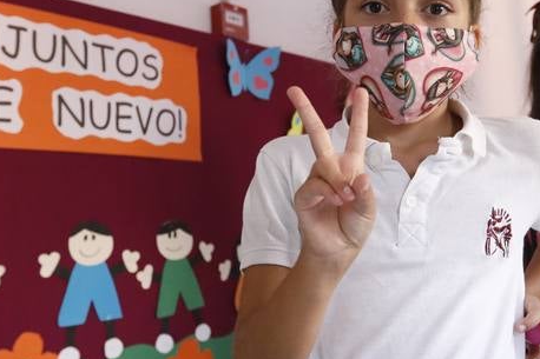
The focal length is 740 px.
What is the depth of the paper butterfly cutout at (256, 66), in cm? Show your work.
Edges: (232, 39), (232, 96)
Physical size ~ 14.3 cm
Apparent size = 96 - 39 = 57 px
Distance from the camera = focal length * physical size / apparent size = 740 * 14.3 / 57 = 185.6 cm
